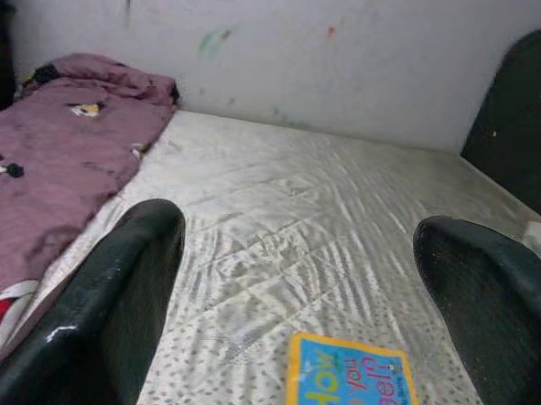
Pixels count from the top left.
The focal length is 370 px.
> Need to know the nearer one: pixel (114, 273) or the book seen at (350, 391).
pixel (114, 273)
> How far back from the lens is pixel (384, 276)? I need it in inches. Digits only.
28.7
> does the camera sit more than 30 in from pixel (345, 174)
yes
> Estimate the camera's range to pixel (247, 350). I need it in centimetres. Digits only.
52.7
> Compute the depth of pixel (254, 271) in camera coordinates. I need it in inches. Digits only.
26.8
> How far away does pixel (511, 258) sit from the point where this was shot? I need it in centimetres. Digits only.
7.0
